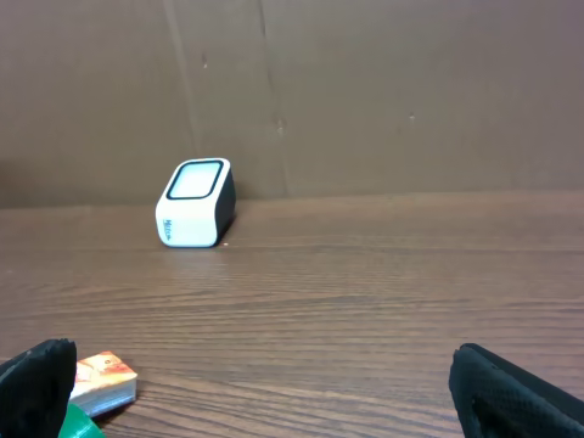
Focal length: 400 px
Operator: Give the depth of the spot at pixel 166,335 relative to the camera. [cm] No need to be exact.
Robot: 38
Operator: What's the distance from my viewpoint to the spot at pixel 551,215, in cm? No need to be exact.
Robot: 50
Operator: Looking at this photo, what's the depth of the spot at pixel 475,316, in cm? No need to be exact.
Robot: 36
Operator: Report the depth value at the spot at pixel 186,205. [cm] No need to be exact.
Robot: 52
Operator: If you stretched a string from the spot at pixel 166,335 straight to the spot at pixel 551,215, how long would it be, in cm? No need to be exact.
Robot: 47
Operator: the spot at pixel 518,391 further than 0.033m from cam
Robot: yes
